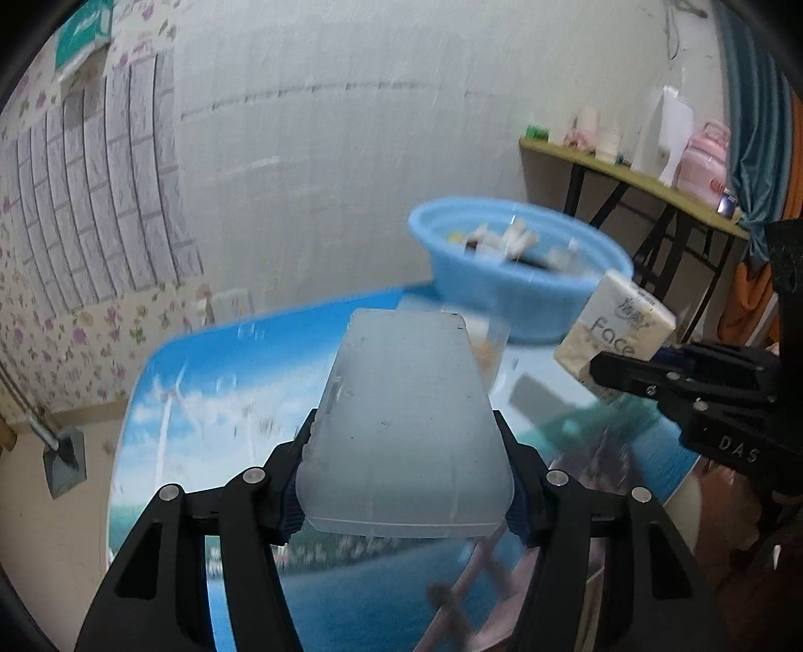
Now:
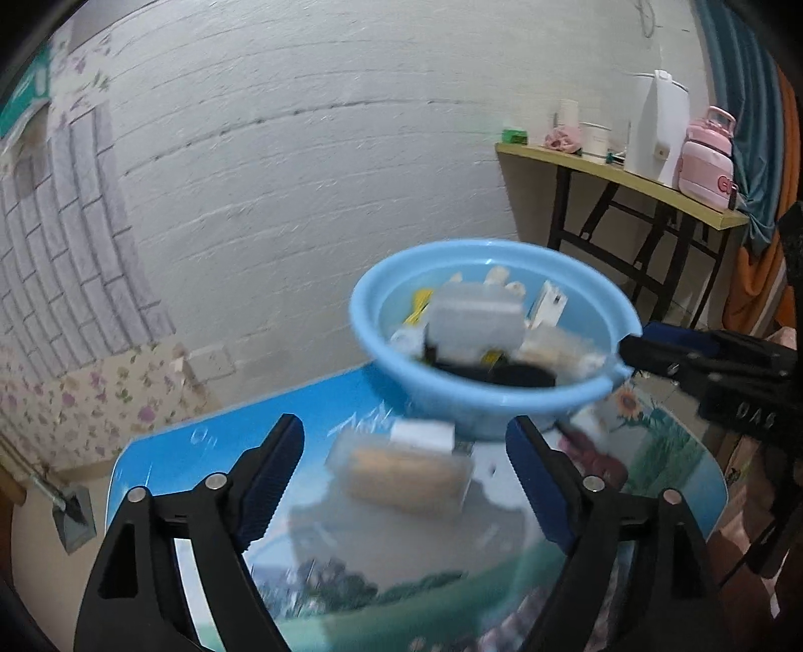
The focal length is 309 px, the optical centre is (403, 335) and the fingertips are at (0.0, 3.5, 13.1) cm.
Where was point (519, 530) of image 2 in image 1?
[540, 411]
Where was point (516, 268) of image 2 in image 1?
[534, 227]
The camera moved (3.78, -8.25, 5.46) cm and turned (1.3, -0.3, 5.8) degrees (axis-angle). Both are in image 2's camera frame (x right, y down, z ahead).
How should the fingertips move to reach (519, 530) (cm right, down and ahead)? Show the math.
Match in image 1: (540, 411)
Lens distortion: too large to triangulate
Depth ≈ 17.3 cm
Right of the camera ≈ 8.1 cm
Down from the camera ≈ 13.6 cm
Offset = (right, down, depth) - fingertips = (8.1, 13.6, 17.3) - (0.0, 3.5, 13.1) = (8.1, 10.1, 4.2) cm
Between the fingers? no
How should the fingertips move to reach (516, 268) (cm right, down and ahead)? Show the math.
Match in image 1: (534, 227)
Lens distortion: too large to triangulate
Depth ≈ 33.5 cm
Right of the camera ≈ 13.1 cm
Down from the camera ≈ -7.8 cm
Offset = (right, down, depth) - fingertips = (13.1, -7.8, 33.5) - (0.0, 3.5, 13.1) = (13.1, -11.3, 20.4) cm
Between the fingers? no
